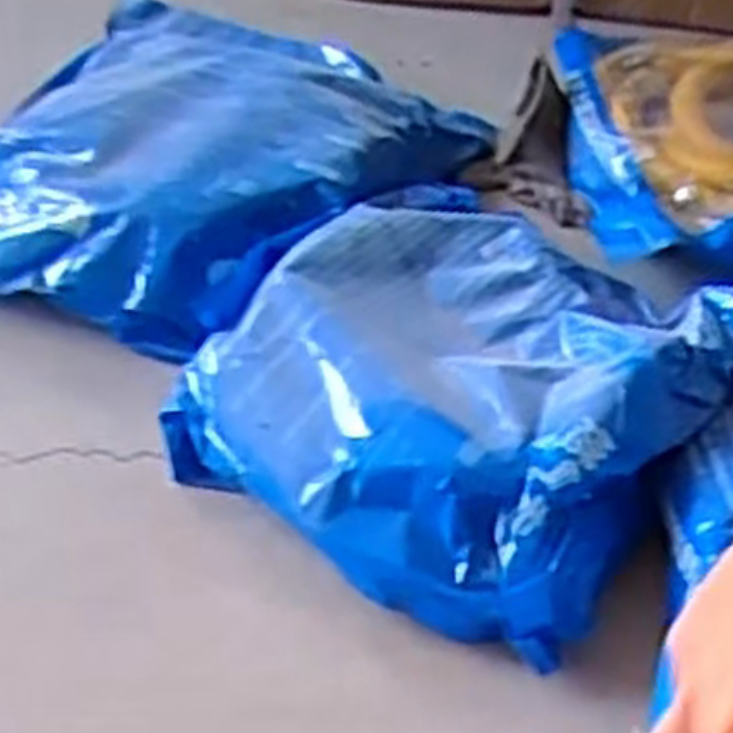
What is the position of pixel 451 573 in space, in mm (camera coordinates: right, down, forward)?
(36, 88, 588)

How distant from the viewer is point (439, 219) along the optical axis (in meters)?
0.737

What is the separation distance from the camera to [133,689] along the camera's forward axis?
1.859 ft

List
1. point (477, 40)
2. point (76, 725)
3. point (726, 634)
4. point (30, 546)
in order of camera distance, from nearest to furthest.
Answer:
1. point (726, 634)
2. point (76, 725)
3. point (30, 546)
4. point (477, 40)

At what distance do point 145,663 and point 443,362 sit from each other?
0.664 feet

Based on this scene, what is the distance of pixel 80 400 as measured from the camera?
69.4cm

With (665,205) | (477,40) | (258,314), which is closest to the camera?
(258,314)

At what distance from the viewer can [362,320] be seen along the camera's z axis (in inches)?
26.66

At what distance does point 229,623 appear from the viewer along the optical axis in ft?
1.938

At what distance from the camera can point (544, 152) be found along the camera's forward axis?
842 mm

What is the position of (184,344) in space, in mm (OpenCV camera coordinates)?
(-94, -11, 705)

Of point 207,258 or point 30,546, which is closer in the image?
point 30,546

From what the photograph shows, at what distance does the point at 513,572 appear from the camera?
58.5 cm

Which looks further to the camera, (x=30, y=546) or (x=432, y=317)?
(x=432, y=317)

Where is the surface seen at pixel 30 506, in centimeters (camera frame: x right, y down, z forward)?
(-15.7, 6.6, 63.1)

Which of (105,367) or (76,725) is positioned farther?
(105,367)

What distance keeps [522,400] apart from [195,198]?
21.6 centimetres

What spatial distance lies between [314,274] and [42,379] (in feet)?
0.495

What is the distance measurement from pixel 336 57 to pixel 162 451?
1.098ft

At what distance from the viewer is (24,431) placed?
2.215 feet

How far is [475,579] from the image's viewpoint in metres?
0.589

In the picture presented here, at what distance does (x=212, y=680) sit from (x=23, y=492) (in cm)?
13.8

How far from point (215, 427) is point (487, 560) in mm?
144
